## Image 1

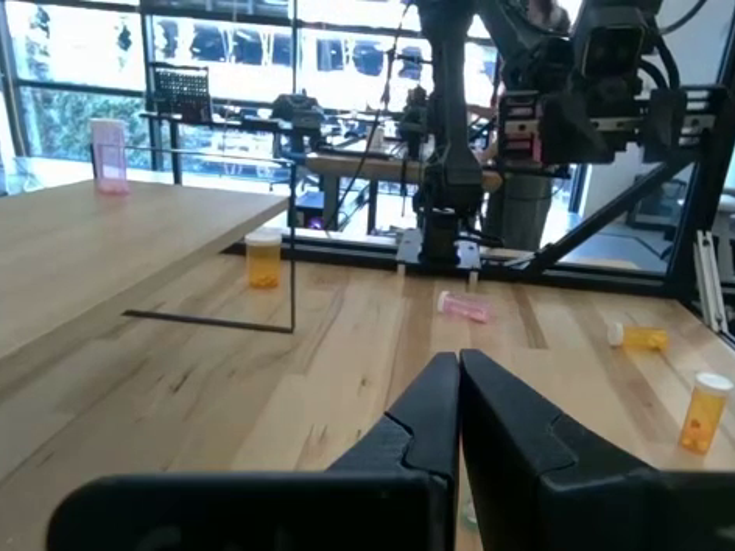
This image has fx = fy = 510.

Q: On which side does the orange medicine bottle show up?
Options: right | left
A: right
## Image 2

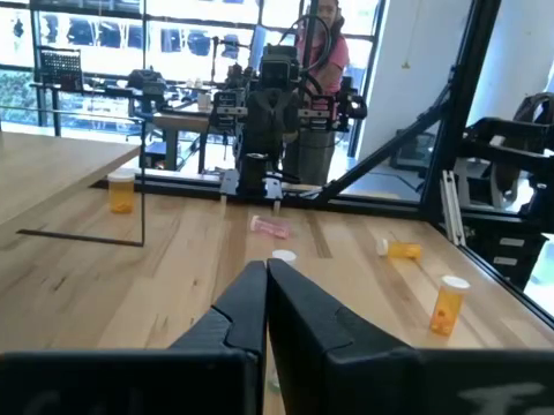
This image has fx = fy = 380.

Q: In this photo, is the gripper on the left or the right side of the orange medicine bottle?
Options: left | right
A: left
